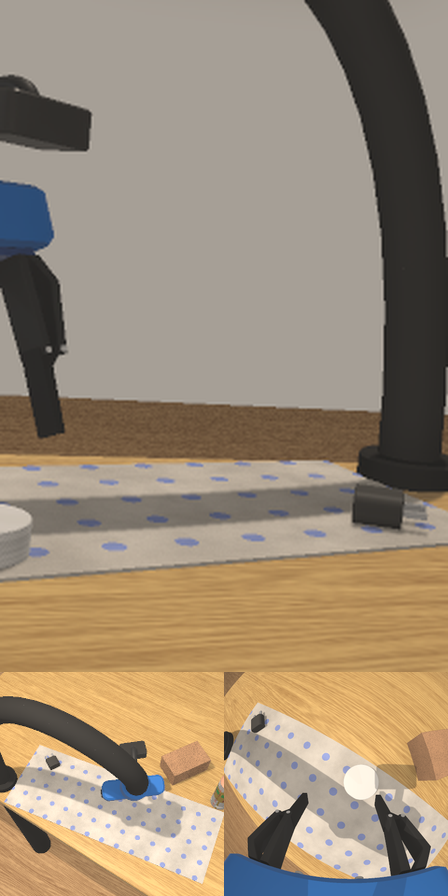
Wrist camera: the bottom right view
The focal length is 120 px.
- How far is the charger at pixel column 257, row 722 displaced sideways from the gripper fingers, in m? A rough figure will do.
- It comes to 0.20 meters left.
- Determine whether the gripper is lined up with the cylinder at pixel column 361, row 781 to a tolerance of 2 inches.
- Yes
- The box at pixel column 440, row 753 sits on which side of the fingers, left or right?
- I'd say right.
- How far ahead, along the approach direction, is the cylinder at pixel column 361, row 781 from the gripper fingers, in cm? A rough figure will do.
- 4 centimeters forward.
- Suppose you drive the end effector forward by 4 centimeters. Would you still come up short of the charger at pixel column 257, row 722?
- Yes
